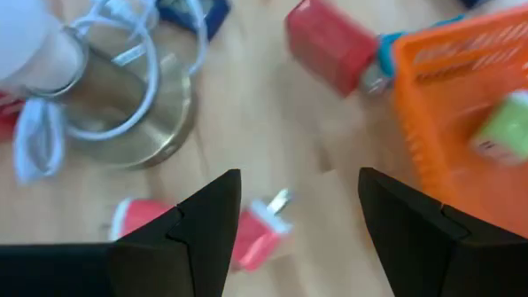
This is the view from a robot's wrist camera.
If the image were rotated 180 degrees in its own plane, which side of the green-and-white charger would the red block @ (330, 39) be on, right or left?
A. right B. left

A

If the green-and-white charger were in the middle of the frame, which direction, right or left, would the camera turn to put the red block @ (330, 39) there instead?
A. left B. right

A

